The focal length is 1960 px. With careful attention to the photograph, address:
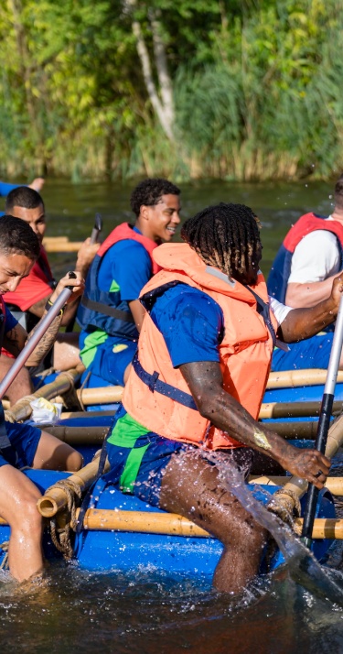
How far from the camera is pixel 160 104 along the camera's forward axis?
29297 millimetres

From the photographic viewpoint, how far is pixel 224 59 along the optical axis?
91.1ft

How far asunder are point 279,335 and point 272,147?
61.9 ft

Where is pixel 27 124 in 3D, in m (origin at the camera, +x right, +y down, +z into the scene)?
(-2.26, -3.18, 30.83)

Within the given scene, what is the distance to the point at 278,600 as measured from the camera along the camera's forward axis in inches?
279

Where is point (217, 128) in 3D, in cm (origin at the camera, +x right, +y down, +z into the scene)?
(62, -268, 2655)

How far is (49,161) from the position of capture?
3117 centimetres

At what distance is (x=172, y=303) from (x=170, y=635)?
45.6 inches

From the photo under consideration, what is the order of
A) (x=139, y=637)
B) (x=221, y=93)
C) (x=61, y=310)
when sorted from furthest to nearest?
(x=221, y=93), (x=61, y=310), (x=139, y=637)

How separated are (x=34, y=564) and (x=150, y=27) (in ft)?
75.2

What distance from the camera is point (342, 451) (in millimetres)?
10586

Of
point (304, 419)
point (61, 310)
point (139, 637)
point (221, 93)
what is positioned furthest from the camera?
point (221, 93)

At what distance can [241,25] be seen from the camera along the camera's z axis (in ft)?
95.7

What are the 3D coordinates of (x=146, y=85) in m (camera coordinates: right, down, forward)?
(-0.38, -3.72, 30.31)

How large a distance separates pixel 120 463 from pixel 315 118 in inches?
722

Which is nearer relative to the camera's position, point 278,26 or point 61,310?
point 61,310

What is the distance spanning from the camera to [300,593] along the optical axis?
283 inches

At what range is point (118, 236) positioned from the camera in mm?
11281

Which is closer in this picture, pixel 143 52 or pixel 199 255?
pixel 199 255

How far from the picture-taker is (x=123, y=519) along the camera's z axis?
24.1ft

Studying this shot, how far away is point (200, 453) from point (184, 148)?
67.4 ft

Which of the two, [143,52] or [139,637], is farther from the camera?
[143,52]

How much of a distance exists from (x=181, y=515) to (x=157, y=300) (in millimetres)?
784
